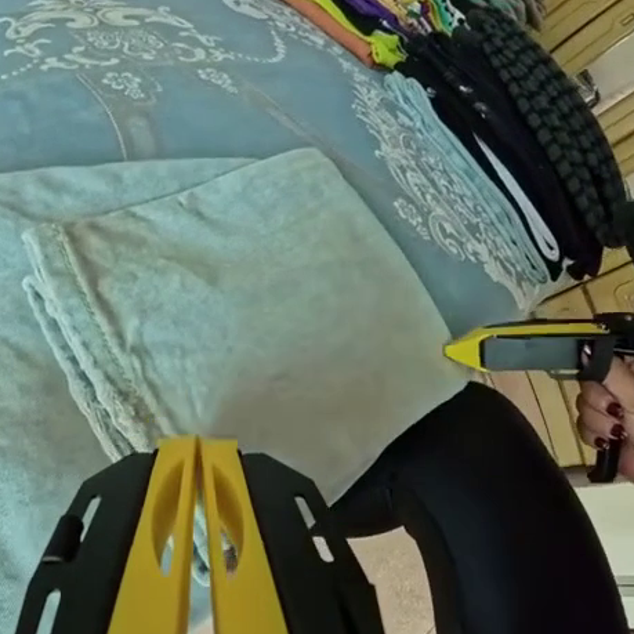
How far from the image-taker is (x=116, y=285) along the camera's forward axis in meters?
0.27

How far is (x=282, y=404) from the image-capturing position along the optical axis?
0.30 m

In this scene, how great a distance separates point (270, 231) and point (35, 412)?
0.879ft

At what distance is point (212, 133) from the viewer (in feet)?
1.54

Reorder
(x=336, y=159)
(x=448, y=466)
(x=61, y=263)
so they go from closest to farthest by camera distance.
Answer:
(x=61, y=263) < (x=448, y=466) < (x=336, y=159)

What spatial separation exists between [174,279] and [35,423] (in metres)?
0.15

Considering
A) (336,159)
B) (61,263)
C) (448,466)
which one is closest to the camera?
(61,263)

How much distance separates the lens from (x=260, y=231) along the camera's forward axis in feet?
1.24

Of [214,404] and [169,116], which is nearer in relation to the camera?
[214,404]

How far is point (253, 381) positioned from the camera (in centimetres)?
29.2

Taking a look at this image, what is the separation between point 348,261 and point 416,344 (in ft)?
0.36

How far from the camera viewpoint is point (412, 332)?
1.420 feet

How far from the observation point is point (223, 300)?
31.4 centimetres

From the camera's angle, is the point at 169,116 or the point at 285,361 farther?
the point at 169,116

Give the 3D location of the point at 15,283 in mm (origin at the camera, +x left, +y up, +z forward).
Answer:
(217, 41, 237)

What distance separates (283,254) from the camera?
1.243 ft

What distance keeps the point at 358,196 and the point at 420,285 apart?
129mm

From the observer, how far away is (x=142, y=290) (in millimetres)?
280

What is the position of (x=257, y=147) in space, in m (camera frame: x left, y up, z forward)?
(0.064, 0.224, 0.500)

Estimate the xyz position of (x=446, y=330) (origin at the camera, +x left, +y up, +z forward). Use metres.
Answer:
(-0.157, -0.010, 0.478)

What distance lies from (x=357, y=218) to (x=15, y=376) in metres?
0.39

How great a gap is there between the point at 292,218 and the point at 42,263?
248 mm

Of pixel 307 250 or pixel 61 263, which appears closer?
pixel 61 263
